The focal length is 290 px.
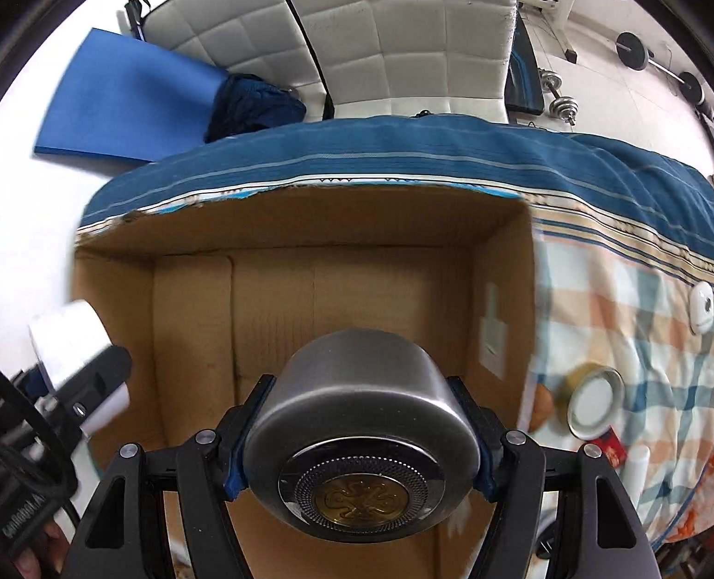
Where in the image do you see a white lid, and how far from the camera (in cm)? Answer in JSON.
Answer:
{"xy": [593, 403], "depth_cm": 16.2}

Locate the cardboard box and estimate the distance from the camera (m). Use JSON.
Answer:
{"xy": [279, 223], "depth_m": 0.165}

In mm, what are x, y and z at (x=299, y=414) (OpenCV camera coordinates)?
(-16, 33, 70)

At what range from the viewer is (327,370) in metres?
0.083

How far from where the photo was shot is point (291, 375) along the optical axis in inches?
3.46

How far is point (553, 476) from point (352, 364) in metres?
0.075

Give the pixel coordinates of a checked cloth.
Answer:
(640,325)

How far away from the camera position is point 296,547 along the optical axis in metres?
0.181

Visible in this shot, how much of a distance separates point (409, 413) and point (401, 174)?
0.603 ft

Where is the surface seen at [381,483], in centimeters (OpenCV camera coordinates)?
(0.7, 5.7, 6.9)

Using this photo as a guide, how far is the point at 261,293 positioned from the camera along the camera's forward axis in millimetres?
229

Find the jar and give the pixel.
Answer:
(71,338)

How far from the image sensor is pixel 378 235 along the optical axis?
0.612 ft

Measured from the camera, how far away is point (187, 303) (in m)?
0.245

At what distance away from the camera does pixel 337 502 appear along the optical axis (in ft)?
0.232

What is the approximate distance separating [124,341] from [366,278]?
0.245 metres

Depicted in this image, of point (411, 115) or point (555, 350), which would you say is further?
point (411, 115)

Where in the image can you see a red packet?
[612,447]

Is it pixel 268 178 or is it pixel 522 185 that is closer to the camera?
pixel 522 185

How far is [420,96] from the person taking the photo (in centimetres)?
51.9

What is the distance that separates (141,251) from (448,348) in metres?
0.282

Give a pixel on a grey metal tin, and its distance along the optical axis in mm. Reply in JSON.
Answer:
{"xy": [362, 435], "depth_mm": 70}

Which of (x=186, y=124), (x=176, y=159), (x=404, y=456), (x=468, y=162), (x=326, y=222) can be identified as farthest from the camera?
(x=186, y=124)
